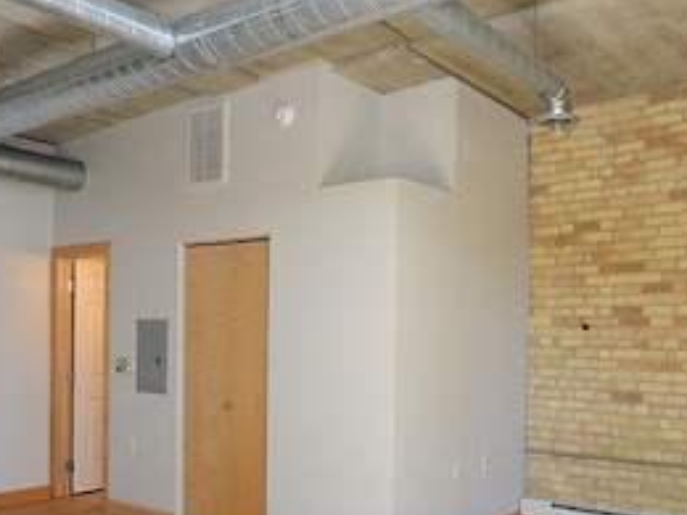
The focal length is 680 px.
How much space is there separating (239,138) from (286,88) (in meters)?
0.57

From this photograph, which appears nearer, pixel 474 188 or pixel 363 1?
pixel 363 1

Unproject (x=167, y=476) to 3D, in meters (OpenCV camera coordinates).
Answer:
(-1.40, 1.83, 5.61)

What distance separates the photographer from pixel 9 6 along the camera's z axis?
4409 mm

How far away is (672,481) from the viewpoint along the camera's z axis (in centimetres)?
466

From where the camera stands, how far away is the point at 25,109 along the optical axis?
16.1 ft

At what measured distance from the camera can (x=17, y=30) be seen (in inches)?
186

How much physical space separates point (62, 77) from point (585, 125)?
379cm

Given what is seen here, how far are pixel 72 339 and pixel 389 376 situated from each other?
4.03 metres

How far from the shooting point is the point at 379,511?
13.7ft

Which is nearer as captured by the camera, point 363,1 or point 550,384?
point 363,1

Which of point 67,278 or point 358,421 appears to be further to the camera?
point 67,278

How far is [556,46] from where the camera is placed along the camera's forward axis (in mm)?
4510

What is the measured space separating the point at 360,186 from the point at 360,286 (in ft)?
2.16

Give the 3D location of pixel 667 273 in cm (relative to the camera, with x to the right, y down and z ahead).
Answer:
(247, 13, 492)

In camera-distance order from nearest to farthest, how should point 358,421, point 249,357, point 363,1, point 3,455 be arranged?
point 363,1 → point 358,421 → point 249,357 → point 3,455

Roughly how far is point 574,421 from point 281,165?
3046 millimetres

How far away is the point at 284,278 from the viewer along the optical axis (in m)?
4.96

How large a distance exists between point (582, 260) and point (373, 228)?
1979 mm

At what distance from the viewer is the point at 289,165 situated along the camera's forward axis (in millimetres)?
5071

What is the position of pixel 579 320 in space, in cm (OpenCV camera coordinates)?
(196, 53, 535)

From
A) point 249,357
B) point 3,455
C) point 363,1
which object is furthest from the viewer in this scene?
point 3,455

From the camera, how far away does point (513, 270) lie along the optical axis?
5.58m
